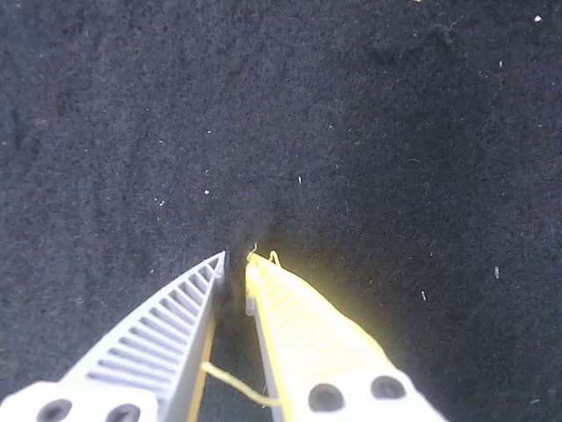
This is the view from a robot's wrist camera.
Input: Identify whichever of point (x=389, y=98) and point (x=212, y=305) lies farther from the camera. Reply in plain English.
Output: Point (x=389, y=98) sits farther back.
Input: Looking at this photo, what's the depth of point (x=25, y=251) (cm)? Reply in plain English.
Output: Roughly 13.2 centimetres from the viewpoint.
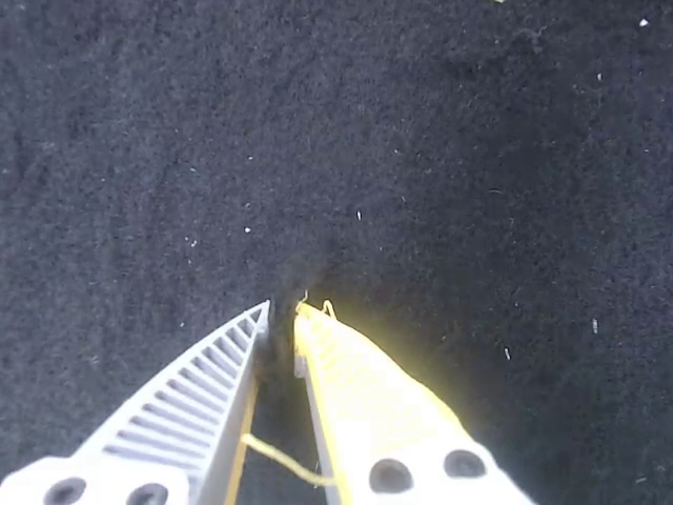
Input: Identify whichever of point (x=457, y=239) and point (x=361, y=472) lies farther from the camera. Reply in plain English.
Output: Point (x=457, y=239) sits farther back.
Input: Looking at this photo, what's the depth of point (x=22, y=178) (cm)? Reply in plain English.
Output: Roughly 13.4 centimetres from the viewpoint.
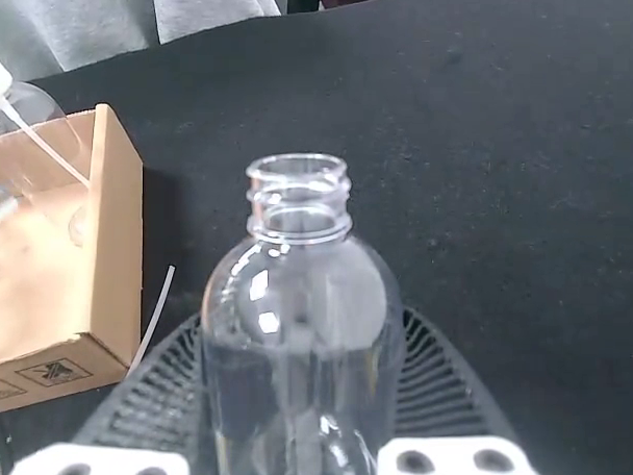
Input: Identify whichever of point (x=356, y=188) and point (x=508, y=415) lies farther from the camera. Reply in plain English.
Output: Point (x=356, y=188) sits farther back.
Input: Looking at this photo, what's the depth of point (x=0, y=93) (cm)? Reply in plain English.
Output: Roughly 20.6 centimetres from the viewpoint.
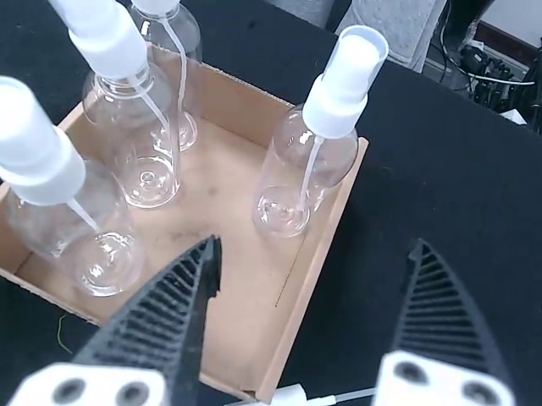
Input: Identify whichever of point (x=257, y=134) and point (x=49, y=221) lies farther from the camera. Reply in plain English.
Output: Point (x=257, y=134) sits farther back.
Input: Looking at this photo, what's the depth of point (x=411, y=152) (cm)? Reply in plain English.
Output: Roughly 29.1 centimetres from the viewpoint.
